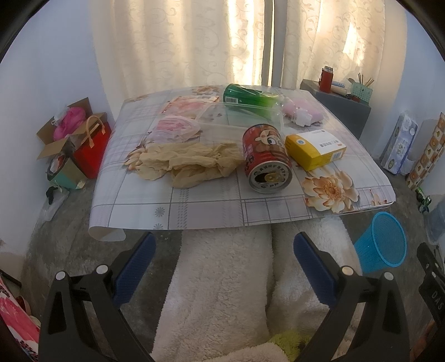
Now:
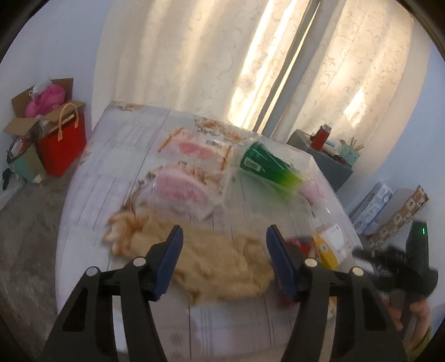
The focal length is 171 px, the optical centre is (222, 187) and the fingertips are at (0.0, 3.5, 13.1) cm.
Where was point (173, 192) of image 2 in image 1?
[167, 127]
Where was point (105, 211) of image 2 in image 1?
[125, 152]
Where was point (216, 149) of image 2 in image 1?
[205, 100]
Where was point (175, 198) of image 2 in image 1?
[169, 131]
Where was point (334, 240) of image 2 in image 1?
[315, 137]
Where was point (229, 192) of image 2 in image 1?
[214, 122]
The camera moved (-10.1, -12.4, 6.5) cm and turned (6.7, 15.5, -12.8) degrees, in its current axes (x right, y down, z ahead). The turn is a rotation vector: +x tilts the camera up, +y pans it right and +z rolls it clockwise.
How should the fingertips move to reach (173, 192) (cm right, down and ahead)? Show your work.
In image 1: (167, 127)
Lens distortion: too large to triangulate
Depth by eye ≈ 23.1 cm
Right of the camera = (x - centre x) · depth / focal length = (173 - 222) · 23.1 / 171 = -6.6 cm
Down from the camera = (y - centre y) · depth / focal length = (192 - 187) · 23.1 / 171 = 0.7 cm
From the fingertips = (right, down, depth) - fingertips = (-6.6, 0.7, 23.1) - (0.0, 3.5, 13.1) = (-6.6, -2.8, 10.0) cm
Between the fingers? no
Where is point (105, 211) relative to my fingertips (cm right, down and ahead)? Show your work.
In image 1: (125, 152)
Lens distortion: too large to triangulate
Depth by eye ≈ 19.3 cm
Right of the camera ≈ -16.1 cm
Down from the camera ≈ 3.3 cm
From the fingertips = (right, down, depth) - fingertips = (-16.1, 3.3, 19.3) - (0.0, 3.5, 13.1) = (-16.1, -0.2, 6.2) cm
Between the fingers? no
